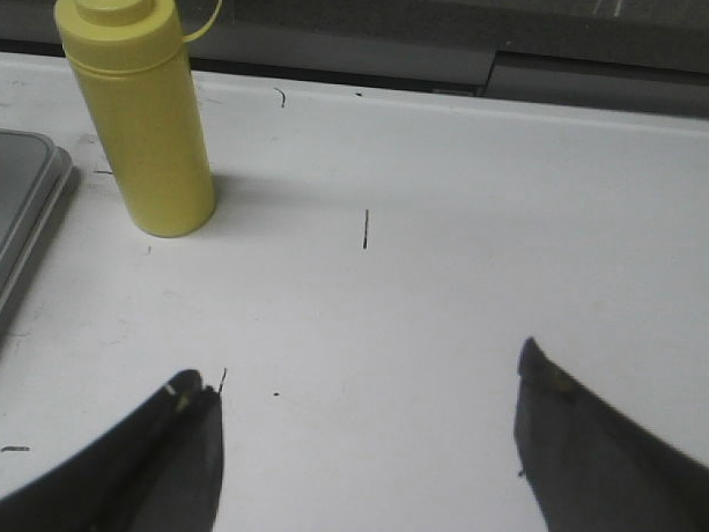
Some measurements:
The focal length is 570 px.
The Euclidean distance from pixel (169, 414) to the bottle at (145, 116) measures 26.3 cm.
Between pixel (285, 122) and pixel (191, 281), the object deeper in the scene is pixel (285, 122).
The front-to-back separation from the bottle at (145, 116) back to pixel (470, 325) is 7.5 cm.
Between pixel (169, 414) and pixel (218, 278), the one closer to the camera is pixel (169, 414).
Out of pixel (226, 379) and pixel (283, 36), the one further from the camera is pixel (283, 36).
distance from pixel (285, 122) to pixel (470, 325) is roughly 23.8 cm
